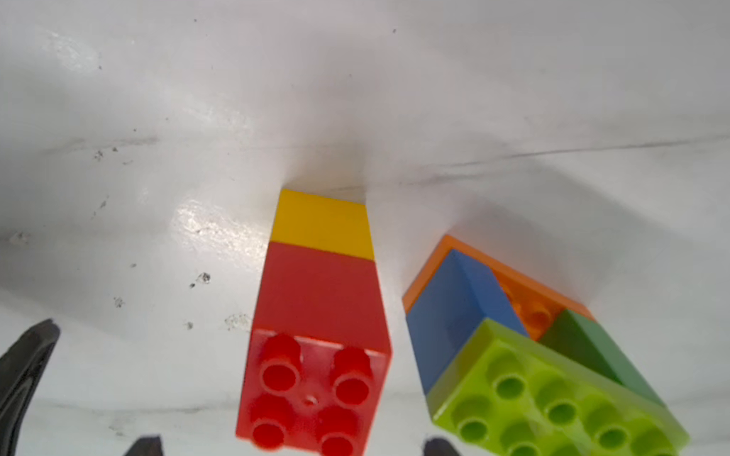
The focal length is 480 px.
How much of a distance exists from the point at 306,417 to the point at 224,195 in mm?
87

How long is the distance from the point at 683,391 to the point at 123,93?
0.794ft

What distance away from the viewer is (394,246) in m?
0.181

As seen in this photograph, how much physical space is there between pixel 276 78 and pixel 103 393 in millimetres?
154

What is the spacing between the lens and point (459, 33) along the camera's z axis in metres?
0.153

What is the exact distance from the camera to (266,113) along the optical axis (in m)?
0.157

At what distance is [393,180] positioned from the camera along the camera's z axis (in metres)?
0.171

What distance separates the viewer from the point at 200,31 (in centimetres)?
14.5

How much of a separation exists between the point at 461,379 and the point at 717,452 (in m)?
0.164

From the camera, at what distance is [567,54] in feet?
0.519

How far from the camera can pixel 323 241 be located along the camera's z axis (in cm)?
14.1

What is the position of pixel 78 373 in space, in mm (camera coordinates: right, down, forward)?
(-128, 60, 197)

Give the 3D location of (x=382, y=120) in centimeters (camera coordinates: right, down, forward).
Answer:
(0.4, -3.4, 16.2)

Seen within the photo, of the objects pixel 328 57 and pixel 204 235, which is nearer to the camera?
pixel 328 57

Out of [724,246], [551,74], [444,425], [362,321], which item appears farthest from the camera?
[724,246]

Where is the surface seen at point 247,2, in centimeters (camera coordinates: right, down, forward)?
(-3.7, -6.6, 14.3)

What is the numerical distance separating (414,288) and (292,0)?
105 mm

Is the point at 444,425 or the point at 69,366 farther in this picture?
the point at 69,366

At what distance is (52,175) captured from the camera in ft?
0.523

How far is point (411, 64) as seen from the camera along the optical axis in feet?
0.509

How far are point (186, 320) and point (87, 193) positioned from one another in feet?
0.201

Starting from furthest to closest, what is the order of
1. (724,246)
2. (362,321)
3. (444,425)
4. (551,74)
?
(724,246), (551,74), (444,425), (362,321)
